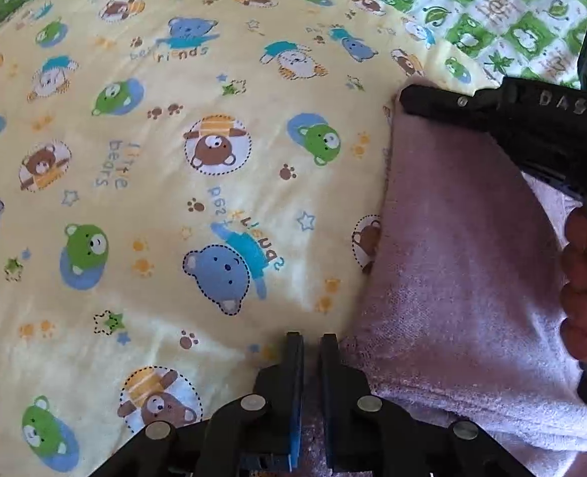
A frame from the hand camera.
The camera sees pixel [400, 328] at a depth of 0.12m.
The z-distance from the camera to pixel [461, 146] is 0.15m.
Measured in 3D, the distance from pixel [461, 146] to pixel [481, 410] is 0.14m.
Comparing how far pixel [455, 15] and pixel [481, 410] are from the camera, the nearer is pixel [481, 410].
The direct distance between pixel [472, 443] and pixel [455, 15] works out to 0.32m.
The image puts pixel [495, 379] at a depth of 0.11m.
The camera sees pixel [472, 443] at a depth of 0.05m.
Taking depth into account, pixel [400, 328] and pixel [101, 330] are 0.12m apart.
